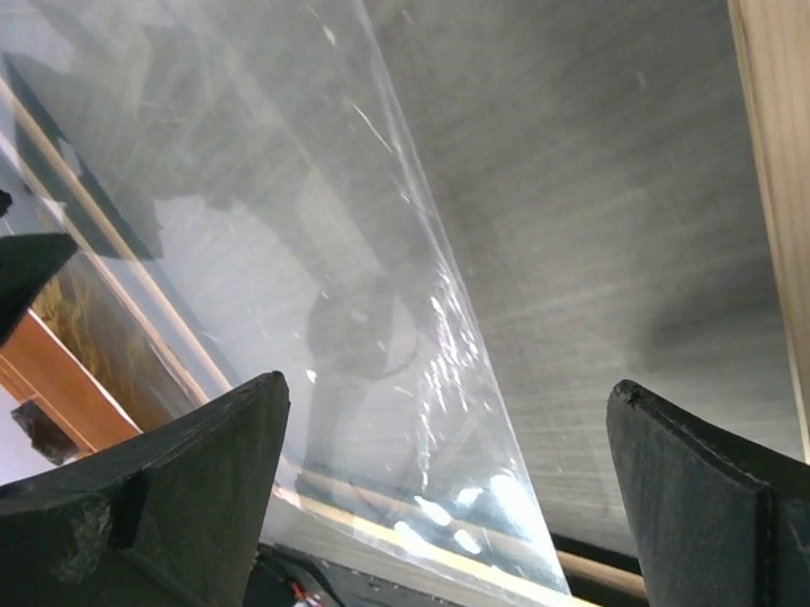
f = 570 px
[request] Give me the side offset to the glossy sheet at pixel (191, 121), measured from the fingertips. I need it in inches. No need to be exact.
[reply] 4 inches left.
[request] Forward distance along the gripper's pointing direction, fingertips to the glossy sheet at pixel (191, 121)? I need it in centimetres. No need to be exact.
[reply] 10 centimetres.
